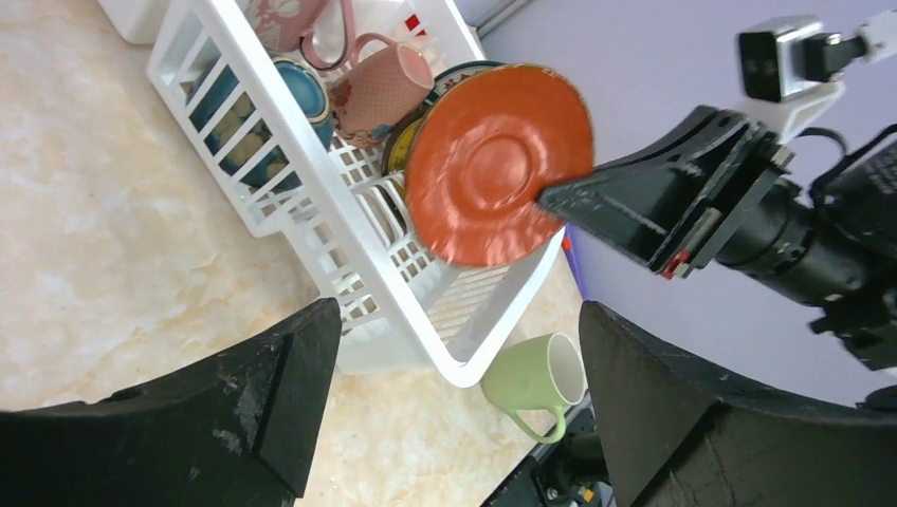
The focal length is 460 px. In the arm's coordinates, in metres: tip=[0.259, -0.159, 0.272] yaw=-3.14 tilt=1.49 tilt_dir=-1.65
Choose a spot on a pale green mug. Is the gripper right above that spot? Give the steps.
Pale green mug: pixel (533, 379)
Going straight down, the gripper lands at: (173, 431)
Error right in the picture ≈ 0.315 m
Error up in the picture ≈ 0.095 m
Picture right, in the arm's axes = (cos(yaw), sin(yaw)) = (cos(-3.14), sin(-3.14)) = (-1.000, -0.002)
Picture up, in the arm's axes = (-sin(yaw), cos(yaw)) = (0.002, -1.000)
Move = error right × picture right + error up × picture up = 0.315 × (-1.000, -0.002) + 0.095 × (0.002, -1.000) = (-0.315, -0.096) m
Goal = tip + move = (0.259, -0.159) + (-0.315, -0.096) = (-0.056, -0.255) m
Length of the move = √((-0.315)² + (-0.096)²) = 0.329 m
Lined up (within 0.02 m)? 0.329 ≥ 0.02, so no
